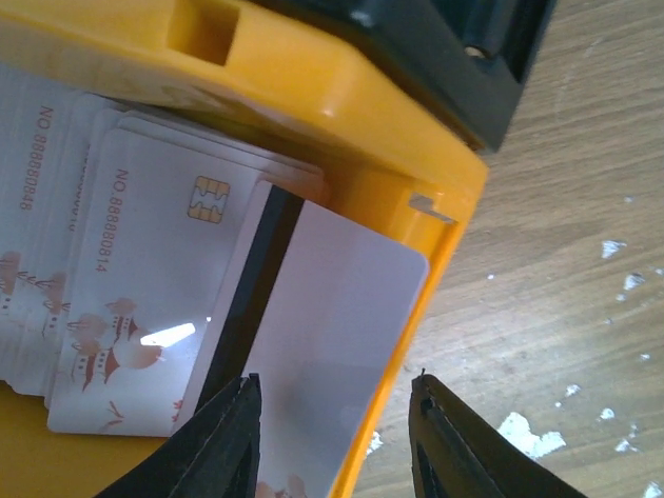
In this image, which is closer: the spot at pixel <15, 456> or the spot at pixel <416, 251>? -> The spot at pixel <416, 251>.
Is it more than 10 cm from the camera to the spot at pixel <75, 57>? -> No.
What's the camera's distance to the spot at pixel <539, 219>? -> 13.4 cm.
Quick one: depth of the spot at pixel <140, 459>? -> 11.5 cm.
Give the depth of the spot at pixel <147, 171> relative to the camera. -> 10.0 cm.
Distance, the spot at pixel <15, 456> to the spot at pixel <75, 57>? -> 10.2 cm.
